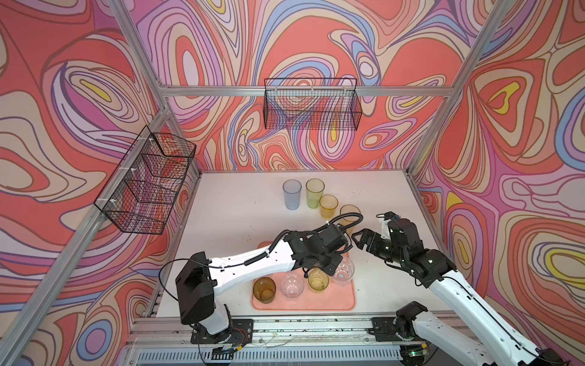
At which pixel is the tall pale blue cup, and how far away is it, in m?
(292, 188), 1.043 m
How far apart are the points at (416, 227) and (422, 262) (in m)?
0.09
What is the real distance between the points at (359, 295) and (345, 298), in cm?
6.1
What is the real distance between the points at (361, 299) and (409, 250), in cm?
35.1
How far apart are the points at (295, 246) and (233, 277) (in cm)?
15.4
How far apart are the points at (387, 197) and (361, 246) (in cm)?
51.4
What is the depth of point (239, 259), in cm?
46.4
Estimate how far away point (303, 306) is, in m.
0.81
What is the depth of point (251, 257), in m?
0.47
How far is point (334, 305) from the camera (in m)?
0.81
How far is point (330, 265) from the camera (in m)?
0.66
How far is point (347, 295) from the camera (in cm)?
82.5
